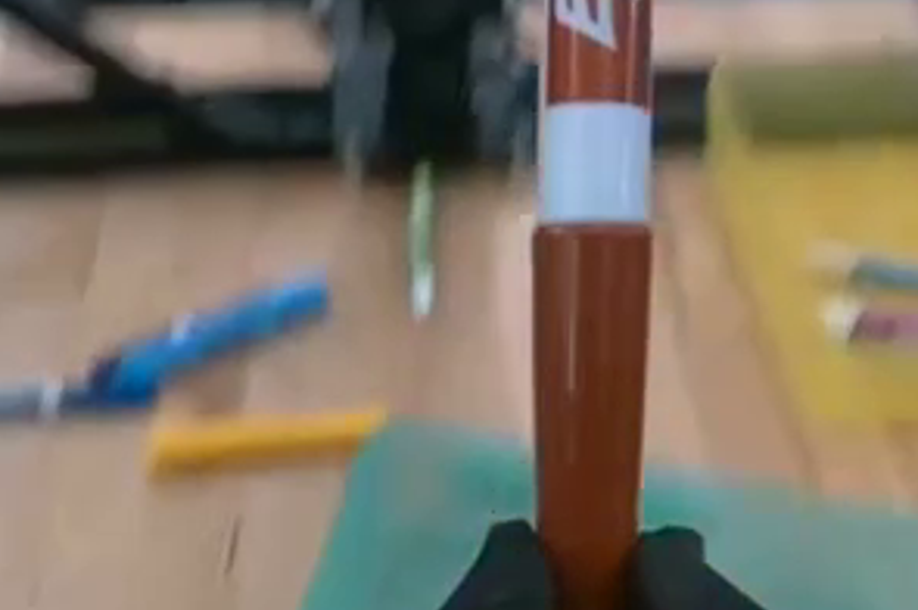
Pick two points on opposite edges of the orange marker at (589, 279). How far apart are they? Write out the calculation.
Real size ≈ 1.1 cm
Edges: (532, 278), (647, 280)
Size in pixels = √((647 - 532)² + (280 - 278)²) = 115 px
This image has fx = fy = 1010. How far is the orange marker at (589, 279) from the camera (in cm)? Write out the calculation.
Depth = focal length · real size / size in pixels = 1010 · 1.1 / 115 = 9.7 cm
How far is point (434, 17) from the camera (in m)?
0.586
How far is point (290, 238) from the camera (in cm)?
60.7
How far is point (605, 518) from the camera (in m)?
0.100
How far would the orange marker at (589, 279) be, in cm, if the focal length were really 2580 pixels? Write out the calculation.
Depth = focal length · real size / size in pixels = 2580 · 1.1 / 115 = 24.7 cm
